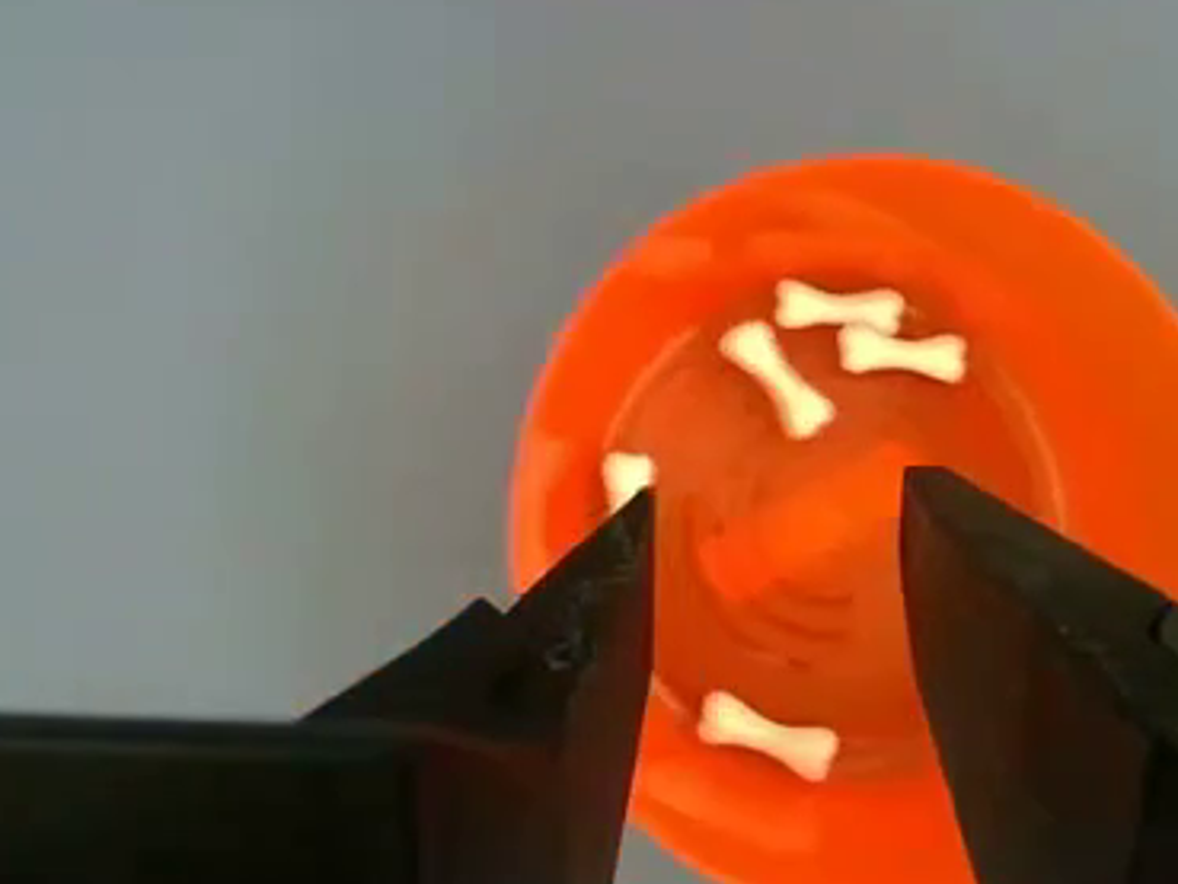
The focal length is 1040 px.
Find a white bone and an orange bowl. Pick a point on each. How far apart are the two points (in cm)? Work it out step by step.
White bone: at (751, 346), depth ≈ 19.9 cm
Orange bowl: at (1083, 426), depth ≈ 19.3 cm
Offset across the image ≈ 6.3 cm
Depth offset = 19.9 - 19.3 = 0.6 cm
Straight-line distance = √(offset across the image² + depth offset²) = √(6.3² + 0.6²) = 6.3 cm
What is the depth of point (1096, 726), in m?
0.06
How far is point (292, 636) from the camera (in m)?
0.19
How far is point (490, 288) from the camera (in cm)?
20.5
